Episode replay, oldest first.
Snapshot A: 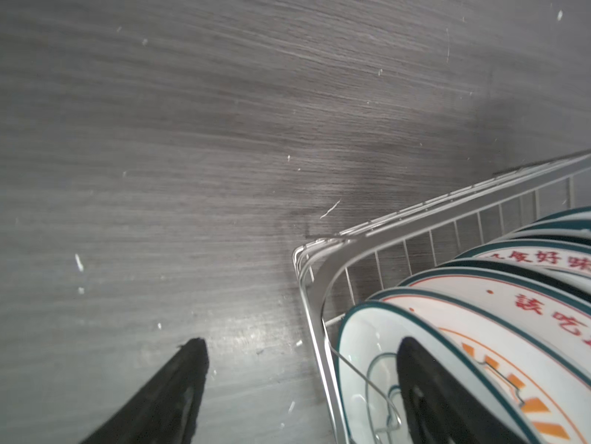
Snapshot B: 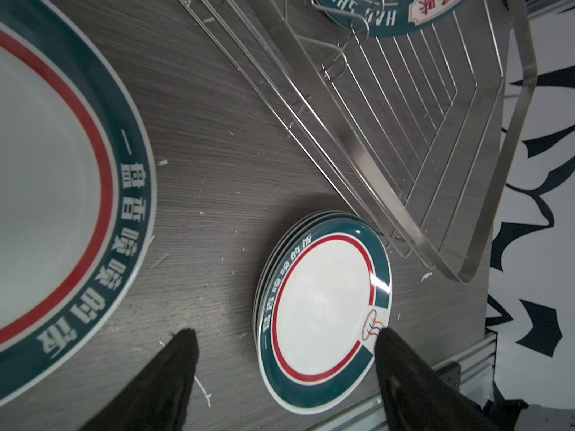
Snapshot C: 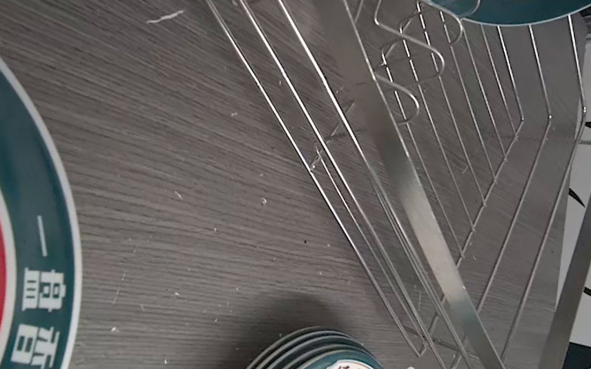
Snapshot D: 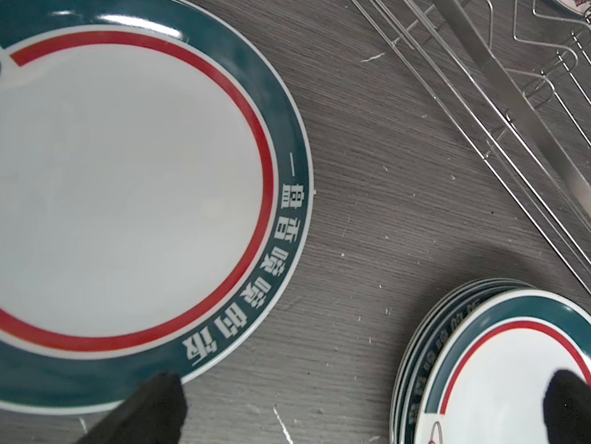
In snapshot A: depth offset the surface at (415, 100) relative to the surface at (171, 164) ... 0.05 meters
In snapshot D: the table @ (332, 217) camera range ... 0.28 meters
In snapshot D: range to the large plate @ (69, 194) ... 0.22 meters
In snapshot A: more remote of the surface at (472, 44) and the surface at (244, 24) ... The surface at (472, 44)
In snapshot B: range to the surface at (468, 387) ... 0.53 meters
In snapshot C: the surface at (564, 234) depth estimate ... 0.71 meters
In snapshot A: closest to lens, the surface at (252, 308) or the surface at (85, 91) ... The surface at (85, 91)
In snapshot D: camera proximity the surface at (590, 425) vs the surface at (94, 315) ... The surface at (590, 425)
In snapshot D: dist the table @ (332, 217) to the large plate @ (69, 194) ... 0.16 meters
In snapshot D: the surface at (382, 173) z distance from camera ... 0.29 meters
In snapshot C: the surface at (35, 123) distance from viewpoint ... 0.15 meters
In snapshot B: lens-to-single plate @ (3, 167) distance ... 0.12 meters
